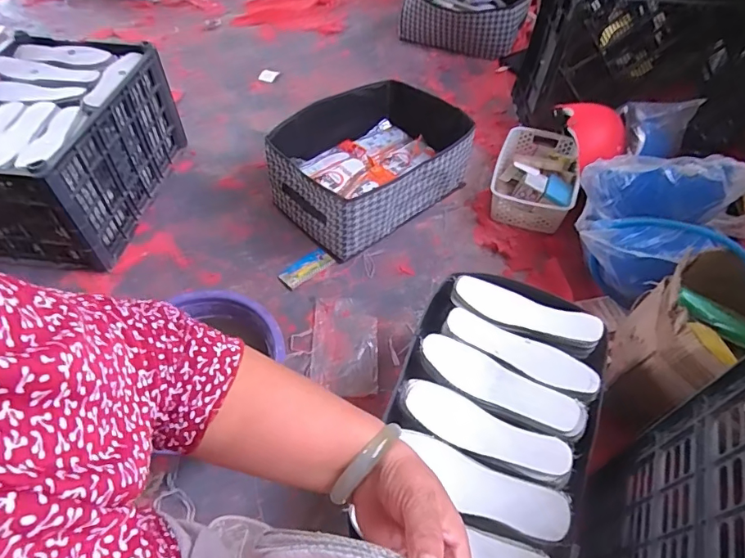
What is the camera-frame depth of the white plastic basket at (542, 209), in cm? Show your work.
Opposite edges: (535, 128), (535, 231)
Real span across the view ≈ 25.8 cm
Apparent span = 231 − 128 = 103 px
Focal length ≈ 470 px
Depth = focal length × real span / apparent span = 470 × 25.8 / 103 = 117.7 cm
